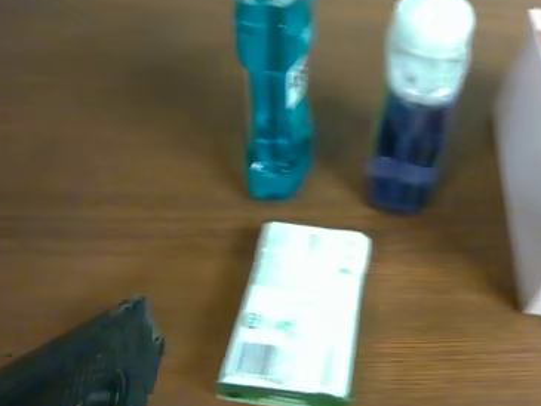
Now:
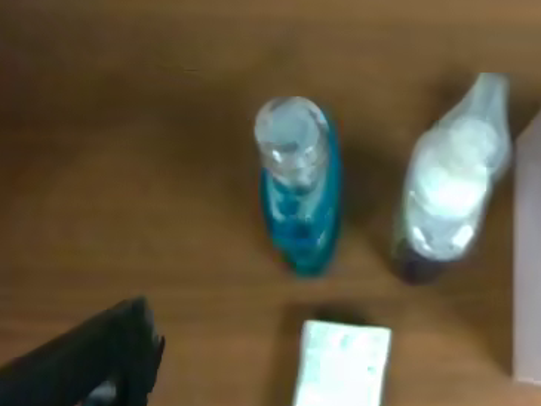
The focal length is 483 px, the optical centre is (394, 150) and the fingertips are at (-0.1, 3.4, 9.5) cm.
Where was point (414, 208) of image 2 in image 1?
[397, 53]
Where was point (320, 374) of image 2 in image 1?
[281, 270]
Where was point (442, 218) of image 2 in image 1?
[428, 56]
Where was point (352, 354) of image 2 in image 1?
[321, 254]
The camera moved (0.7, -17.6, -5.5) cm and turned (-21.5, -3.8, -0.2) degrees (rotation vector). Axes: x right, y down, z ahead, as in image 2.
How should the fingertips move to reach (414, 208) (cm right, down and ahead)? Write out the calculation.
In image 1: (397, 53)
Lens distortion: small
Without the rotation = (397, 53) rotated by (21.5, 3.8, 0.2) degrees = (433, -163)
Parallax in y = -163 - 208 = -371 px
Pixels from centre = -163 - 150 = -313 px
Depth = (focal length * move down - pixels from centre * move ahead) / parallax = (483 * (-17.6) - (-313) * (-5.5)) / (-371) = (-8500.8 - 1721.5) / (-371) = -10222.3 / (-371) = 27.6 cm
Right of the camera = (x - centre x) * depth / focal length = (414 - 394) * 27.6 / 483 = 1.1 cm
Down from the camera = (y - centre y) * depth / focal length = (208 - 150) * 27.6 / 483 = 3.3 cm
From the fingertips = (right, down, depth) - fingertips = (1.1, 3.3, 27.6) - (-0.1, 3.4, 9.5) = (1.2, -0.1, 18.1) cm
Would the fingertips close on that exact spot? no
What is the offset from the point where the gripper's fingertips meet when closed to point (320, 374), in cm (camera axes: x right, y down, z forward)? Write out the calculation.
In image 1: (281, 270)
Lens distortion: small
Without the rotation = (281, 270) rotated by (21.5, 3.8, 0.2) degrees = (317, 85)
Parallax in y = 85 - 374 = -289 px
Pixels from centre = 85 - 150 = -65 px
Depth = (focal length * move down - pixels from centre * move ahead) / parallax = (483 * (-17.6) - (-65) * (-5.5)) / (-289) = (-8500.8 - 357.5) / (-289) = -8858.3 / (-289) = 30.7 cm
Right of the camera = (x - centre x) * depth / focal length = (320 - 394) * 30.7 / 483 = -4.7 cm
Down from the camera = (y - centre y) * depth / focal length = (374 - 150) * 30.7 / 483 = 14.2 cm
From the fingertips = (right, down, depth) - fingertips = (-4.7, 14.2, 30.7) - (-0.1, 3.4, 9.5) = (-4.6, 10.8, 21.2) cm
Would the fingertips close on that exact spot? no
